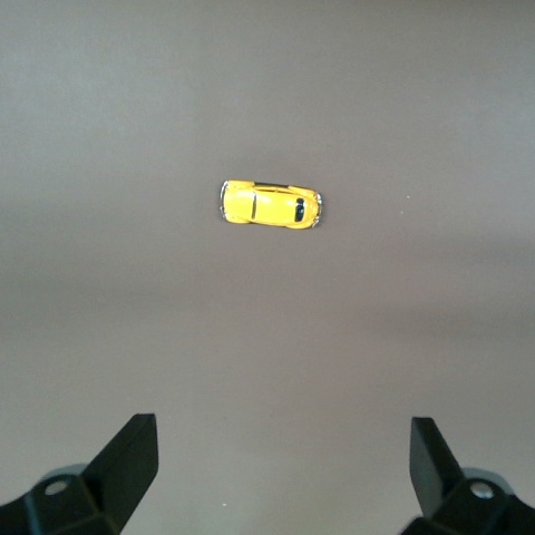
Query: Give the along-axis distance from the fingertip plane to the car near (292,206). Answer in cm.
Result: roughly 31.0 cm
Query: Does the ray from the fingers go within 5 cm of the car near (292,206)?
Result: no
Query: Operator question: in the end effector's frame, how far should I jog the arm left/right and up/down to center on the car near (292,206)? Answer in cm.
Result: left: 1.1 cm / up: 9.1 cm
